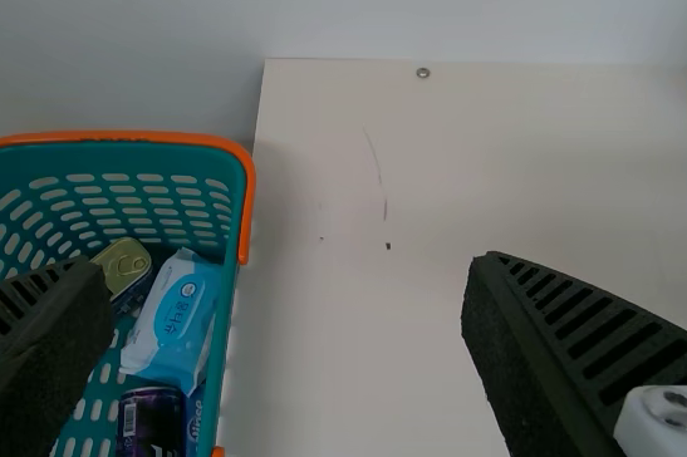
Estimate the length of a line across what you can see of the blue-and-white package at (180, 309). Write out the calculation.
True span ≈ 13.5 cm
Opposite edges: (157, 380), (199, 256)
Apparent span = √((199 - 157)² + (380 - 256)²) = 131 px
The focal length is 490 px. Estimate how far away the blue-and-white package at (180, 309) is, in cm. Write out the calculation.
Distance = focal length · true span / apparent span = 490 · 13.5 / 131 = 50.5 cm
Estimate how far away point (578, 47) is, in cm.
50.6
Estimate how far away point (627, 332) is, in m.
0.078
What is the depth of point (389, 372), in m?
0.374
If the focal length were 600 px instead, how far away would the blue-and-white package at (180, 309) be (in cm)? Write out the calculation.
Distance = focal length · true span / apparent span = 600 · 13.5 / 131 = 61.8 cm
